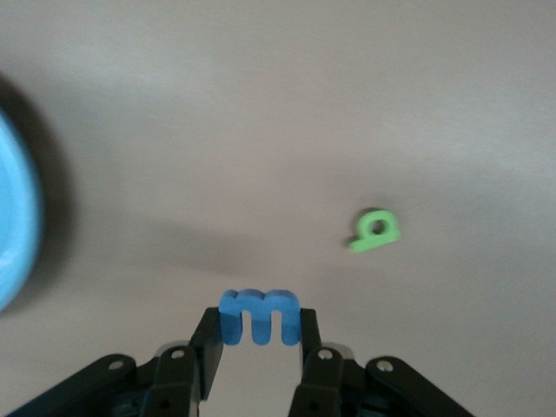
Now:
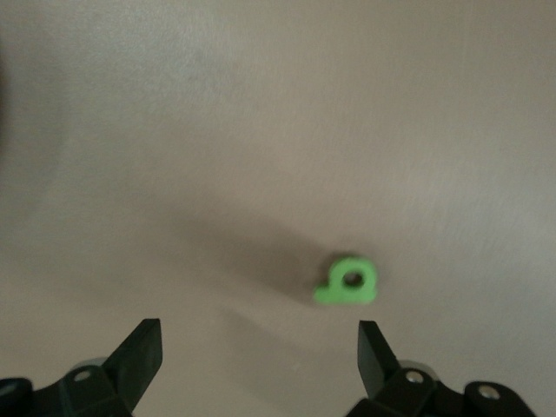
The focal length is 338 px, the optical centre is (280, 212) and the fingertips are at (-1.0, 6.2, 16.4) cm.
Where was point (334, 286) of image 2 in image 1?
[364, 237]
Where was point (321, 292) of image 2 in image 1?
[355, 244]
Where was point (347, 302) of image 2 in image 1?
[378, 245]
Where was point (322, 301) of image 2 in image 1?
[359, 250]
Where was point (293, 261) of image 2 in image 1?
[326, 226]
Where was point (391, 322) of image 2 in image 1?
[417, 250]
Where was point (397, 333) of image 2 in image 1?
[424, 257]
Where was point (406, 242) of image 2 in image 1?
[410, 186]
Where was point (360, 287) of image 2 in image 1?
[385, 232]
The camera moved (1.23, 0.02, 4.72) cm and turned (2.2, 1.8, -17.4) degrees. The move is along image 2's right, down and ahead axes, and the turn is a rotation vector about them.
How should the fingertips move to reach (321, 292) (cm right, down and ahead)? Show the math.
Match in image 1: (355, 244)
Lens distortion: small
With the camera's turn undone = (355, 244) rotated by (-2.2, -1.8, 17.4) degrees = (330, 276)
Disparity in y = 276 − 292 = -16 px
Pixels from centre = 276 − 212 = 64 px
Depth = (focal length × move down − pixels from centre × move ahead) ÷ disparity = (338 × 0.02 − 64 × 4.72) ÷ (-16) = (6.76 − 302.08) ÷ (-16) = -295.32 ÷ (-16) = 18.5 cm
Right of the camera = (x − centre x) × depth ÷ focal length = (321 − 280) × 18.5 ÷ 338 = 2.2 cm
Down from the camera = (y − centre y) × depth ÷ focal length = (292 − 212) × 18.5 ÷ 338 = 4.4 cm
From the fingertips = (right, down, depth) − fingertips = (2.2, 4.4, 18.5) − (-1.0, 6.2, 16.4) = (3.2, -1.8, 2.1) cm
Is that point where the fingertips would close? no
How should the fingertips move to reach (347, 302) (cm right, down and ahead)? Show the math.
Match in image 1: (378, 245)
Lens distortion: small
With the camera's turn undone = (378, 245) rotated by (-2.2, -1.8, 17.4) degrees = (351, 284)
Disparity in y = 284 − 302 = -18 px
Pixels from centre = 284 − 212 = 72 px
Depth = (focal length × move down − pixels from centre × move ahead) ÷ disparity = (338 × 0.02 − 72 × 4.72) ÷ (-18) = (6.76 − 339.84) ÷ (-18) = -333.08 ÷ (-18) = 18.5 cm
Right of the camera = (x − centre x) × depth ÷ focal length = (347 − 280) × 18.5 ÷ 338 = 3.7 cm
Down from the camera = (y − centre y) × depth ÷ focal length = (302 − 212) × 18.5 ÷ 338 = 4.9 cm
From the fingertips = (right, down, depth) − fingertips = (3.7, 4.9, 18.5) − (-1.0, 6.2, 16.4) = (4.7, -1.3, 2.1) cm
Is that point where the fingertips would close? no
